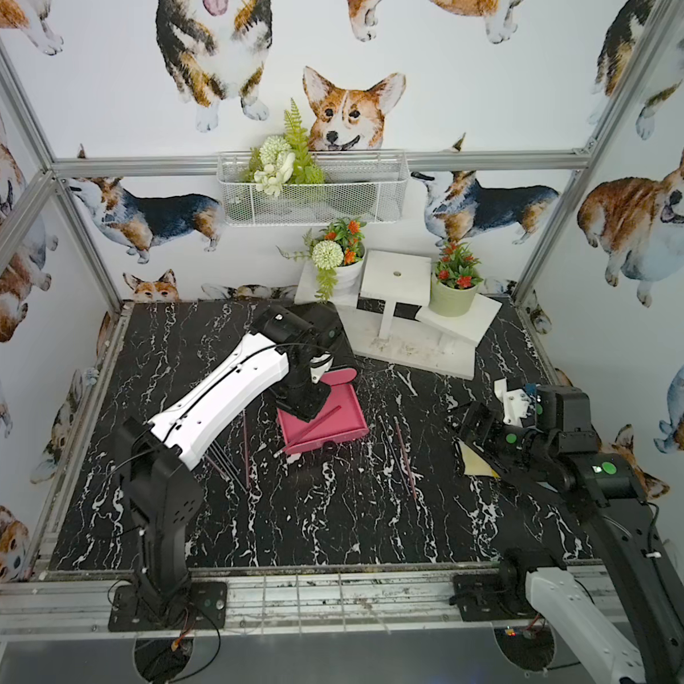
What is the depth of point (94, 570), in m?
0.800
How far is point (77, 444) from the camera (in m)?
0.990
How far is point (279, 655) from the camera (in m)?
0.720
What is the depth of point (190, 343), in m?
1.148
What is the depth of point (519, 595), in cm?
66.9
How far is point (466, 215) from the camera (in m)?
1.083
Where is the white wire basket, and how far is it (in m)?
(363, 180), 0.955 m
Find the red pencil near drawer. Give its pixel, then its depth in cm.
(245, 430), 97.5 cm
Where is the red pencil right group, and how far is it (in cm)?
(407, 465), 91.7 cm
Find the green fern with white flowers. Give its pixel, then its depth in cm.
(280, 161), 80.1 cm
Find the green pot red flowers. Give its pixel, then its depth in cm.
(455, 277), 90.6 cm
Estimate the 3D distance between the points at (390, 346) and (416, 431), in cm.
24.2
